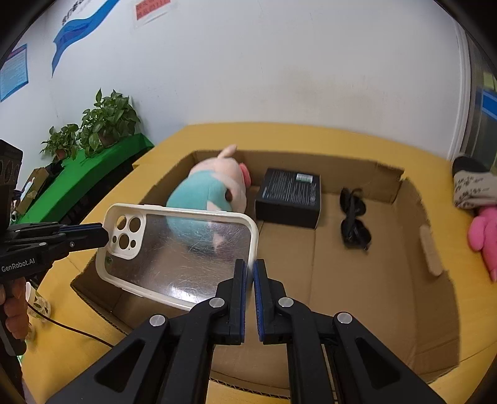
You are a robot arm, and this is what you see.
**Question:** Getting the cardboard box located at column 389, row 286 to the black box located at column 289, row 197 means moving it which way on screen, right or left?
**Answer:** Left

**Question:** In the image, does the black box located at column 289, row 197 appear up or down from the cardboard box located at column 389, row 286?
**Answer:** Up

**Question:** In the robot's view, is the black box located at column 289, row 197 narrower than 20cm? (yes/no)
**Answer:** Yes

